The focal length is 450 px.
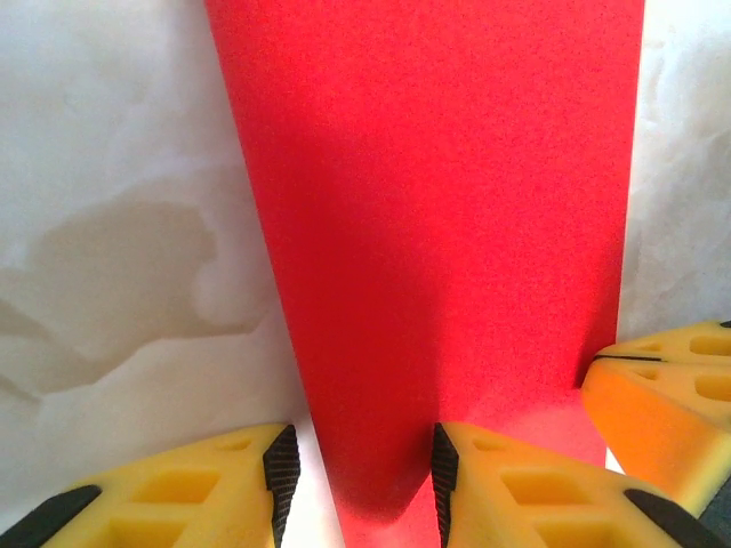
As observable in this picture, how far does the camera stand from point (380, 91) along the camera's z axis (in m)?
0.075

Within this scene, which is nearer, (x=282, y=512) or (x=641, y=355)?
(x=282, y=512)

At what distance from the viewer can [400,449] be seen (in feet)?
0.338

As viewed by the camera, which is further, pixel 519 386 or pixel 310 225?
pixel 519 386

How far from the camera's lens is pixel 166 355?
0.250 feet

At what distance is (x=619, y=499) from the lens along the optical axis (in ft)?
0.200

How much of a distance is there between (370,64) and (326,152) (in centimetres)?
1.6

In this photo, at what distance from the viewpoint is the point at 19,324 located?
0.215 ft

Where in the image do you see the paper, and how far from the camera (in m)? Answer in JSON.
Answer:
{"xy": [457, 171], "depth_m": 0.087}

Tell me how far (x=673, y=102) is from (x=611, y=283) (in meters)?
0.047

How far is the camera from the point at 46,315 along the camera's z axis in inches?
2.62

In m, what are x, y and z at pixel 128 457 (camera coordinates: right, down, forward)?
(-0.041, 0.032, 0.079)

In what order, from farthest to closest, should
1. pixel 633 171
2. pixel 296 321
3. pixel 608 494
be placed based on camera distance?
pixel 633 171 > pixel 296 321 > pixel 608 494

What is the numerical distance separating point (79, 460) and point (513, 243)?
0.093 meters

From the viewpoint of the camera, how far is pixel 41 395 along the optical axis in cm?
7.0

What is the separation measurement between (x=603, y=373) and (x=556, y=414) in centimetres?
1.8

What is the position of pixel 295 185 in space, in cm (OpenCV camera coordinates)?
(-1.0, -1.5, 7.4)

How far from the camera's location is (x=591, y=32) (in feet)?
0.295
